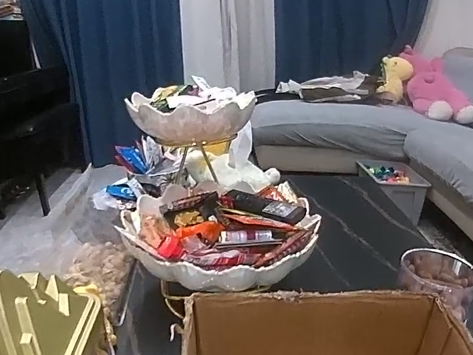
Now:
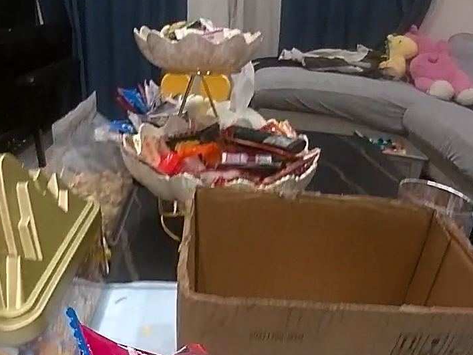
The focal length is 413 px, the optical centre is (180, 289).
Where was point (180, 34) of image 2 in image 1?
[172, 103]
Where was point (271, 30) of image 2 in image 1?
[266, 61]
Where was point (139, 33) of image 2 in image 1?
[130, 103]
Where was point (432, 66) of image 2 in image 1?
[429, 87]
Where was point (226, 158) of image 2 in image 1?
[225, 236]
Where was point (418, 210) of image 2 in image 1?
[419, 298]
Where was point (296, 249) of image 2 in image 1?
[296, 345]
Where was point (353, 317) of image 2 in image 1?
out of view
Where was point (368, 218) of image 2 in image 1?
[368, 311]
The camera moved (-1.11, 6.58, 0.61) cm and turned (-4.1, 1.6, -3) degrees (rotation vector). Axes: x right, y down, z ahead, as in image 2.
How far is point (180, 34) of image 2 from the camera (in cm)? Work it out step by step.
In image 1: (172, 103)
Lens distortion: too large to triangulate
Depth ≈ 49.9 cm
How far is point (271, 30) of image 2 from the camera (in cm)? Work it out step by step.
In image 1: (266, 61)
Lens distortion: too large to triangulate
Depth ≈ 216.2 cm
